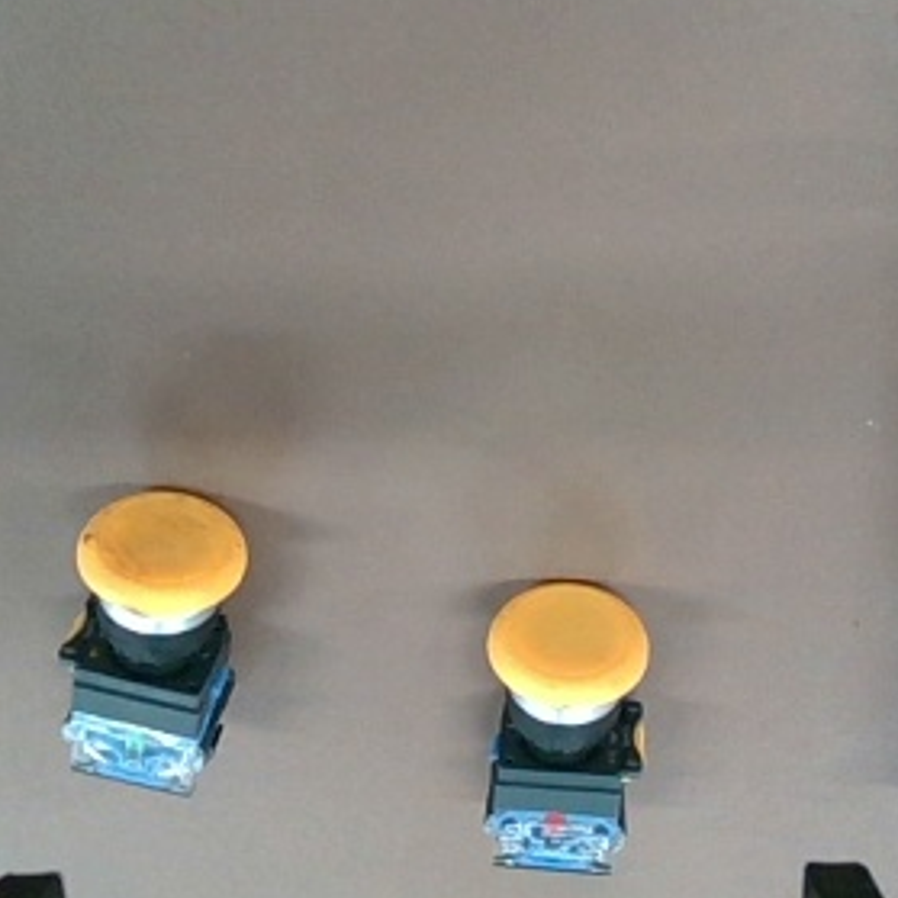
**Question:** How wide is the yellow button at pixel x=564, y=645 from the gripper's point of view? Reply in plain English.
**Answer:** The real width of the yellow button at pixel x=564, y=645 is roughly 1.5 inches.

